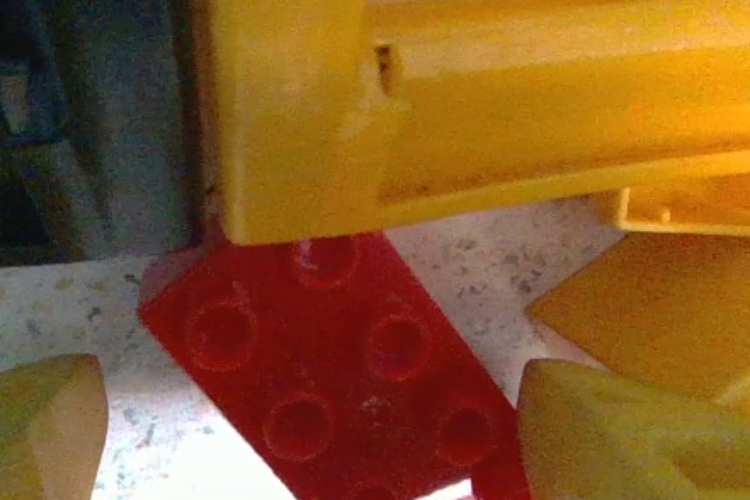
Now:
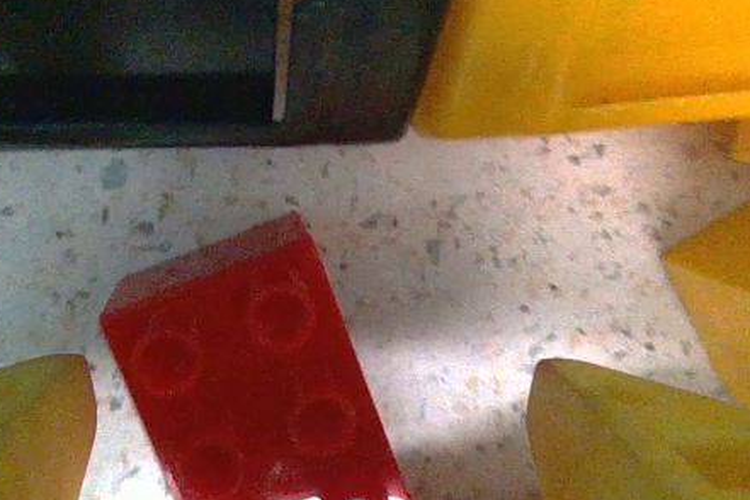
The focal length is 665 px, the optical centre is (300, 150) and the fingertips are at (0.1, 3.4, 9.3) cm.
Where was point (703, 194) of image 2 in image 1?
[572, 241]
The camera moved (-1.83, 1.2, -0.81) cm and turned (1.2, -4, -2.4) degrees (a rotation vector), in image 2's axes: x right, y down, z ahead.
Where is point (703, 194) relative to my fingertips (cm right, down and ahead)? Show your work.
In image 1: (572, 241)
Lens distortion: small
With the camera's turn undone = (572, 241) rotated by (-1.2, 4, 2.4) degrees = (624, 271)
Shift in x = 624 - 703 = -79 px
Pixels from centre = 624 - 300 = 324 px
Depth = (focal length * move right - pixels from centre * move ahead) / shift = (665 * (-1.83) - 324 * (-0.81)) / (-79) = (-1216.95 - (-262.44)) / (-79) = -954.51 / (-79) = 12.1 cm
Right of the camera = (x - centre x) * depth / focal length = (703 - 300) * 12.1 / 665 = 7.3 cm
Down from the camera = (y - centre y) * depth / focal length = (194 - 150) * 12.1 / 665 = 0.8 cm
Offset = (right, down, depth) - fingertips = (7.3, 0.8, 12.1) - (0.1, 3.4, 9.3) = (7.2, -2.6, 2.8) cm
Is that point where the fingertips would close? no
